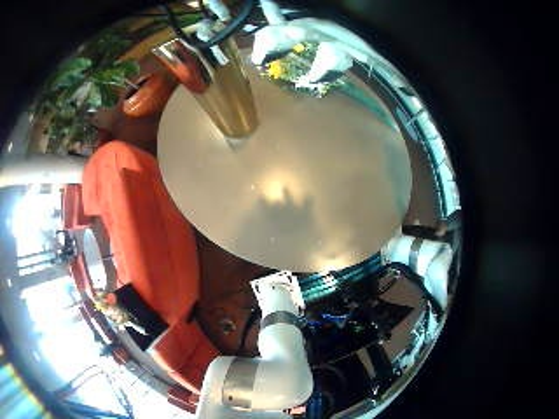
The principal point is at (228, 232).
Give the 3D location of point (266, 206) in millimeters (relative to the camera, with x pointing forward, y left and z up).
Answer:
(295, -89, 59)

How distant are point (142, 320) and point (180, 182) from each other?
2.409 ft

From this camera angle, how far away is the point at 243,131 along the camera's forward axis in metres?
0.26

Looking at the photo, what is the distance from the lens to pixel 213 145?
0.31 m

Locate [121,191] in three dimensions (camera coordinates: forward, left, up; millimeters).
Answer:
(623, 637, 245)

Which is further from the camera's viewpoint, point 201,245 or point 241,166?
point 201,245

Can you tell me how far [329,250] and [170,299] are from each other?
35.96 inches

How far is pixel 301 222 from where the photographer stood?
275 mm

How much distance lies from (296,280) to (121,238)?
2.987 feet

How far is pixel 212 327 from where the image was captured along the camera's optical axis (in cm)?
129.1

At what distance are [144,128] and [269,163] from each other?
2.06m

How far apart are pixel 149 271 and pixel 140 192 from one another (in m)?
0.50

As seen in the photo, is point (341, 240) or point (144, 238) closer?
point (341, 240)

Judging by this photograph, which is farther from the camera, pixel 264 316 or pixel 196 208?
pixel 196 208

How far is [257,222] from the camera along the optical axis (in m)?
0.30

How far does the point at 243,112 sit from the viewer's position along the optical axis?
0.20 meters

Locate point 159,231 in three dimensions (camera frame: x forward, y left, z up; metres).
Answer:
(0.798, 0.447, 0.005)

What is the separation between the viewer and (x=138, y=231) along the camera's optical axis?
25.50 inches

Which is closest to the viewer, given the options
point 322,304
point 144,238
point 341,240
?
point 341,240

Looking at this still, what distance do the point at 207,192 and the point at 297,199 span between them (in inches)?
8.87

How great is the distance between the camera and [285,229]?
0.944 feet

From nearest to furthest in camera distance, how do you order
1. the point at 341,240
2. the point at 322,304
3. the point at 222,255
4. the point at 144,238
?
the point at 341,240
the point at 322,304
the point at 144,238
the point at 222,255

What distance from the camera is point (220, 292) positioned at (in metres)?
1.19
